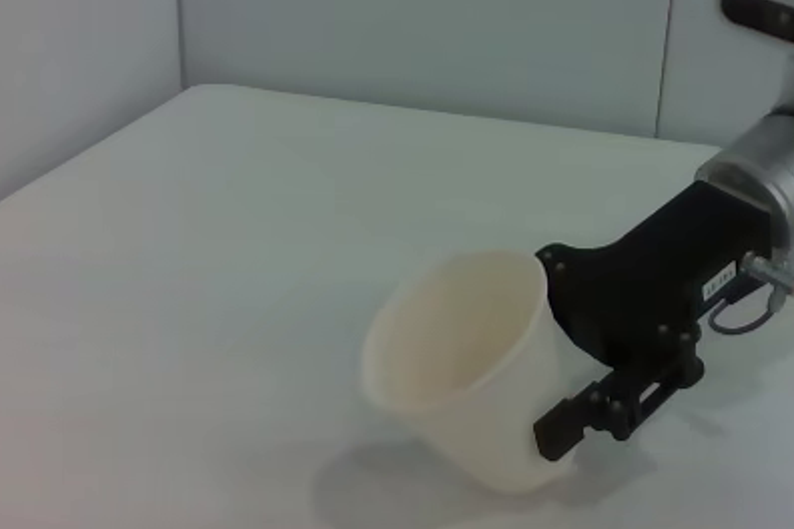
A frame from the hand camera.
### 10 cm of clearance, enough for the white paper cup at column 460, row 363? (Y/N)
Y.

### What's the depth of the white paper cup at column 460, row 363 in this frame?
Approximately 50.0 cm.

